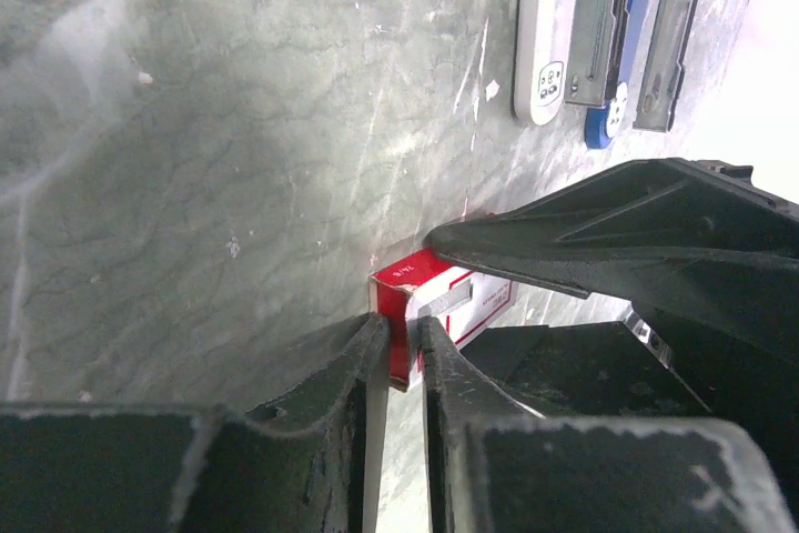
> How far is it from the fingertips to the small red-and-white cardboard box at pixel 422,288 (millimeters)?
17 mm
